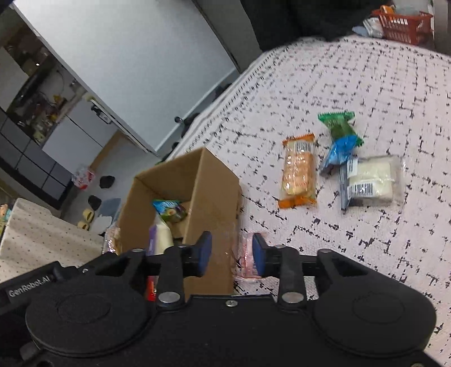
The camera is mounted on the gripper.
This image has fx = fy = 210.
Were the green packet seen at (335, 121) exchanged with an item placed at the very middle of the picture, in which direction, left or right, would the green packet seen at (335, 121) be carried?
left
With y measured downward from the top of the image, whose center has the higher y number, the green packet seen at (335, 121) or the glossy orange cracker pack seen at (298, 190)?
the glossy orange cracker pack
